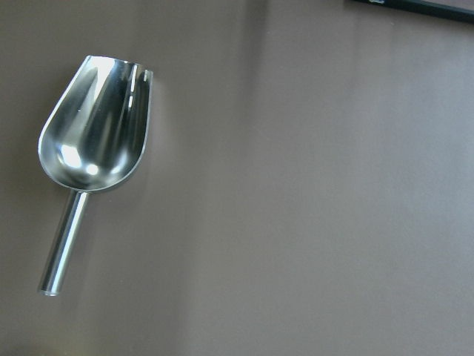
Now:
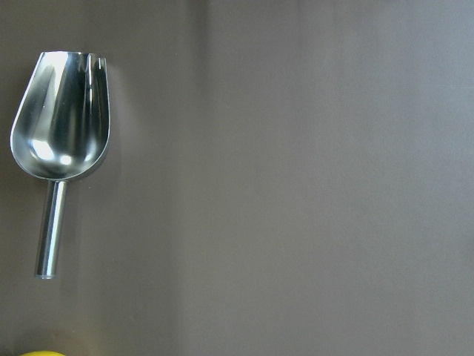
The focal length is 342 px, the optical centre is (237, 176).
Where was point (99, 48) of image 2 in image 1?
[146, 60]
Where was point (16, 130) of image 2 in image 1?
[47, 132]
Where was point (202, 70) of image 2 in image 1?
[248, 97]
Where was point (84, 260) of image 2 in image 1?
[92, 278]
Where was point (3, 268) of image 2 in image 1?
[4, 273]
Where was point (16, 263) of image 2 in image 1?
[19, 270]
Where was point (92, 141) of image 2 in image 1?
[124, 153]
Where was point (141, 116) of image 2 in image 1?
[178, 135]
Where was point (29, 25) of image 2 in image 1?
[79, 27]
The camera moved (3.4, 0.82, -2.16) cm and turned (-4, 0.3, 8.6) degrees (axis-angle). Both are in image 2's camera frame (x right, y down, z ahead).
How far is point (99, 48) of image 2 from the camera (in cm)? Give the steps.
In image 1: (146, 60)
Lens distortion: small
Corrected for the turn = (146, 60) rotated by (4, -0.3, -8.6) degrees = (123, 48)
Parallax in x = 123 - 99 = 24 px
Pixels from centre = 123 - 237 = -114 px
Depth = (focal length × move right - pixels from centre × move ahead) / parallax = (342 × 3.4 - (-114) × (-2.16)) / 24 = (1162.8 - 246.24) / 24 = 916.56 / 24 = 38.2 cm
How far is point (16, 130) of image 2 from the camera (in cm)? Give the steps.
In image 1: (47, 132)
Lens distortion: small
Corrected for the turn = (47, 132) rotated by (4, -0.3, -8.6) degrees = (37, 137)
Parallax in x = 37 - 16 = 21 px
Pixels from centre = 37 - 237 = -200 px
Depth = (focal length × move right - pixels from centre × move ahead) / parallax = (342 × 3.4 - (-200) × (-2.16)) / 21 = (1162.8 - 432) / 21 = 730.8 / 21 = 34.8 cm
